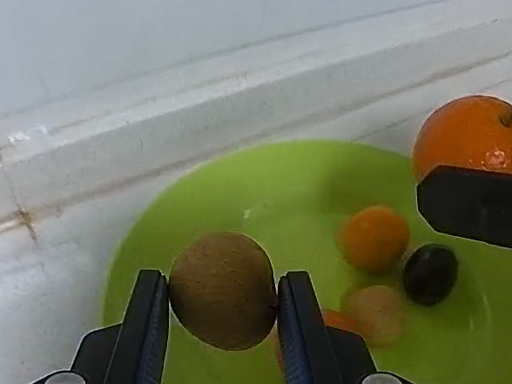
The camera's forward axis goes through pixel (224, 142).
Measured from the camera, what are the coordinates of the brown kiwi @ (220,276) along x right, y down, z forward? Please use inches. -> (0.0, 1.0, 4.2)
